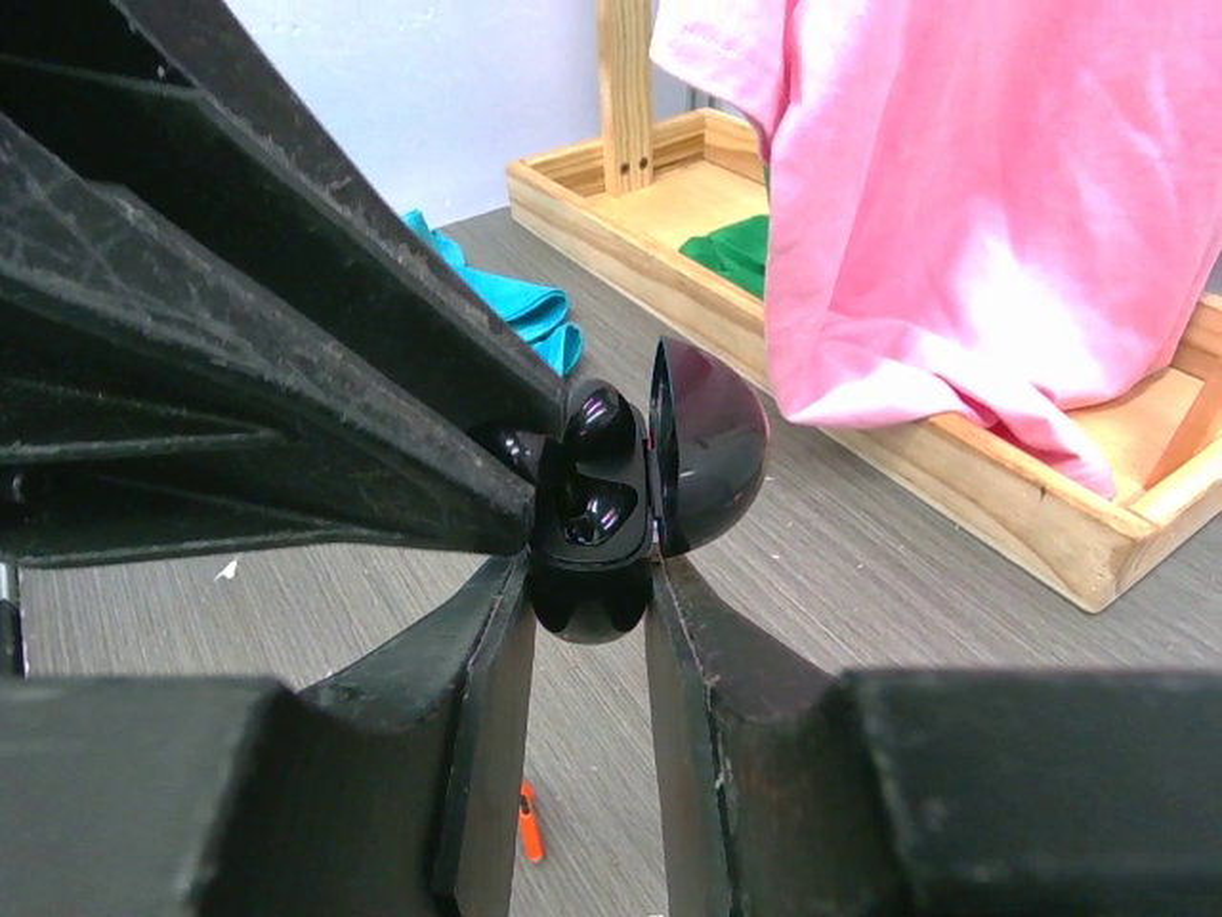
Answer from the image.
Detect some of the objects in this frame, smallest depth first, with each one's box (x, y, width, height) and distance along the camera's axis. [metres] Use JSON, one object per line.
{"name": "pink cloth", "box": [653, 0, 569, 497], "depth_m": 0.417}
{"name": "wooden tray", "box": [508, 111, 714, 500], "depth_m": 0.429}
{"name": "green cloth", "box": [680, 214, 89, 84], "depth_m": 0.589}

